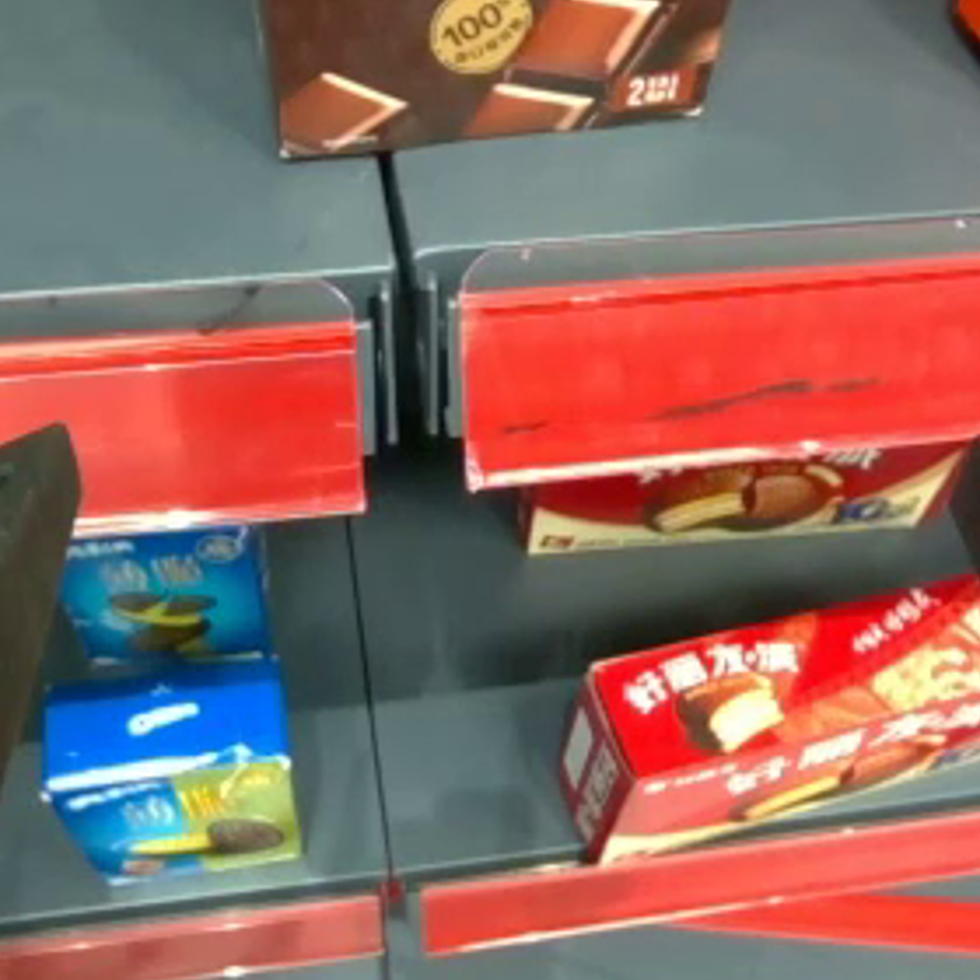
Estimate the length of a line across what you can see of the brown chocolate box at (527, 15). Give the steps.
True size: about 8.5 cm
Edges: (264, 15), (726, 15)
Size in pixels = 726 - 264 = 462 px
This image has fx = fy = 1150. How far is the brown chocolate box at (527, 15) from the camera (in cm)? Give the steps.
Depth = focal length * true size / size in pixels = 1150 * 8.5 / 462 = 21.2 cm
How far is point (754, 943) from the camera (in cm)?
57.9
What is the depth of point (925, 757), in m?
0.522
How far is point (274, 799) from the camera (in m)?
0.460
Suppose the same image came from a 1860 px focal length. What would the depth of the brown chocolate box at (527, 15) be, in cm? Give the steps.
Depth = focal length * true size / size in pixels = 1860 * 8.5 / 462 = 34.2 cm
